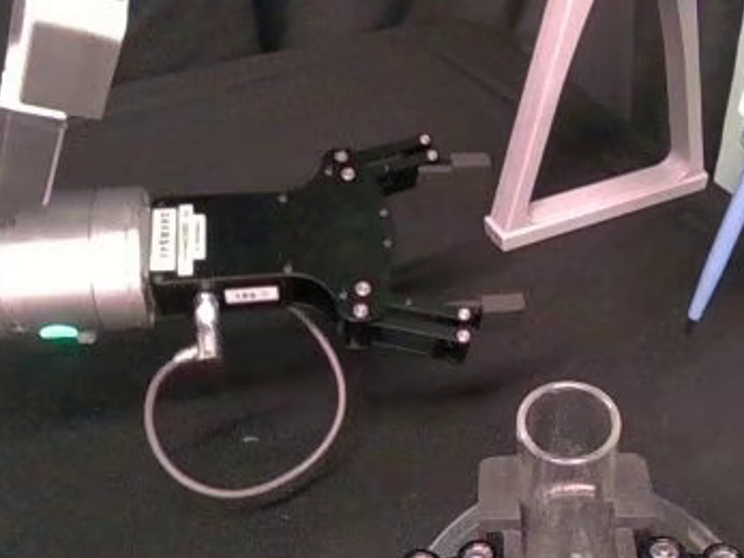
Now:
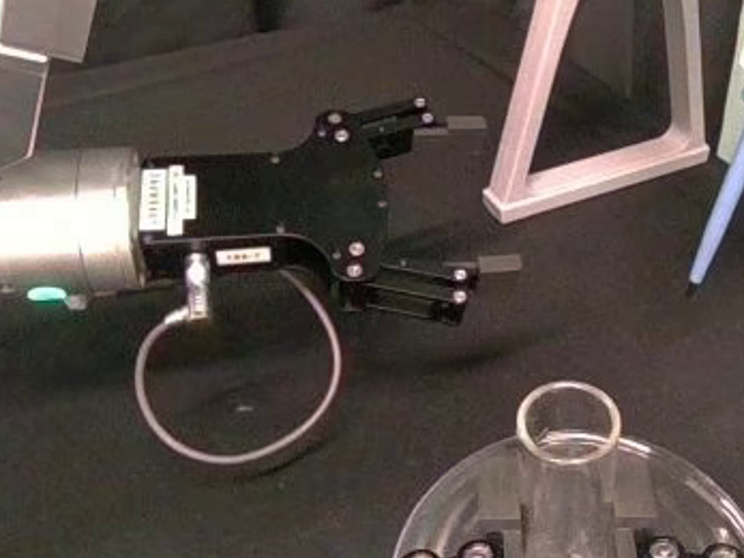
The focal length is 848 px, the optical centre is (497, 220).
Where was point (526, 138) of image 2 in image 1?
[528, 168]
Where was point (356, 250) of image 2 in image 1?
[363, 289]
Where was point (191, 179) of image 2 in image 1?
[201, 218]
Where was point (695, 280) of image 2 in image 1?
[694, 316]
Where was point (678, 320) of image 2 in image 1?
[677, 352]
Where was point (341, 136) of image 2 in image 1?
[348, 174]
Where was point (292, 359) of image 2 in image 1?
[297, 389]
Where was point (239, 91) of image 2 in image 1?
[242, 113]
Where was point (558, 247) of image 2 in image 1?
[558, 276]
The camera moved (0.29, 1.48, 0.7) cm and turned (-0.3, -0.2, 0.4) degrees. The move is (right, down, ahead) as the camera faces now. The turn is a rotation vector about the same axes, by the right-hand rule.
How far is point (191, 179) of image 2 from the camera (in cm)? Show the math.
In image 1: (201, 218)
Lens distortion: small
Corrected for the turn = (201, 218) rotated by (0.3, 0.2, -0.4) degrees = (204, 216)
Disparity in y = 216 − 179 = 37 px
Pixels from centre = 216 − 220 = -4 px
Depth = (focal length × move down − pixels from centre × move ahead) ÷ disparity = (848 × 1.48 − (-4) × 0.7) ÷ 37 = (1255.04 − (-2.8)) ÷ 37 = 1257.84 ÷ 37 = 34.0 cm
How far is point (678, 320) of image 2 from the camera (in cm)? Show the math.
In image 1: (677, 352)
Lens distortion: small
Corrected for the turn = (677, 352) rotated by (0.3, 0.2, -0.4) degrees = (681, 346)
Disparity in y = 346 − 320 = 26 px
Pixels from centre = 346 − 220 = 126 px
Depth = (focal length × move down − pixels from centre × move ahead) ÷ disparity = (848 × 1.48 − 126 × 0.7) ÷ 26 = (1255.04 − 88.2) ÷ 26 = 1166.84 ÷ 26 = 44.9 cm
